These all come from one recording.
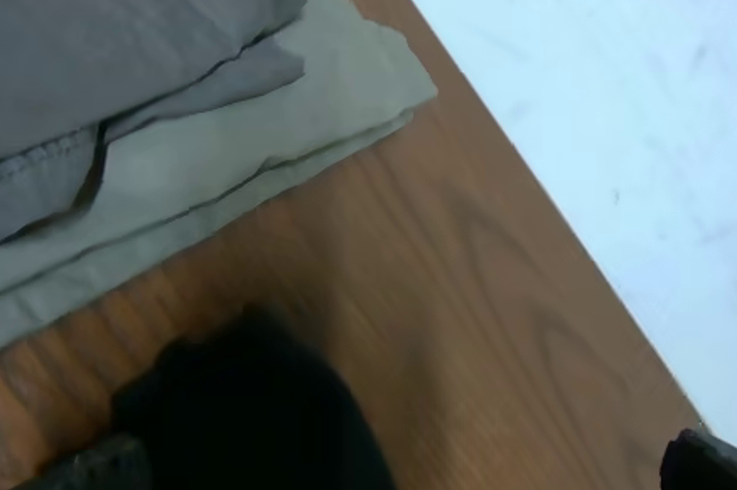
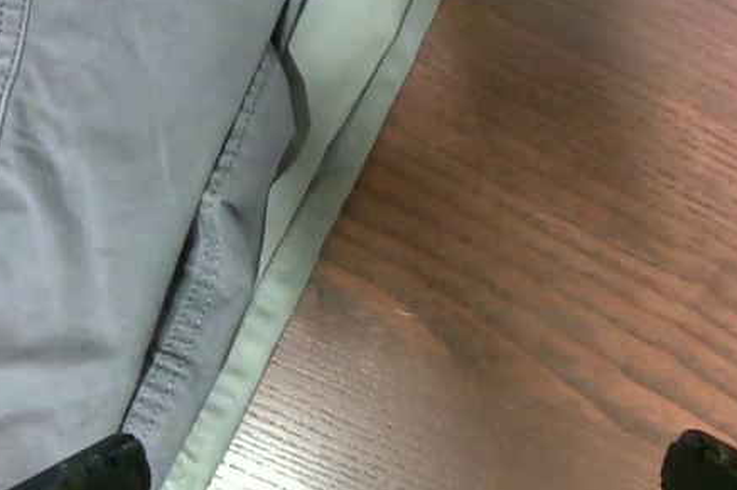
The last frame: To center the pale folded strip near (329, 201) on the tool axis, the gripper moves 3 cm left and 0 cm up.
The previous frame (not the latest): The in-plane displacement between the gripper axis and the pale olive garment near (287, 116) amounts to 6 cm left and 2 cm up.
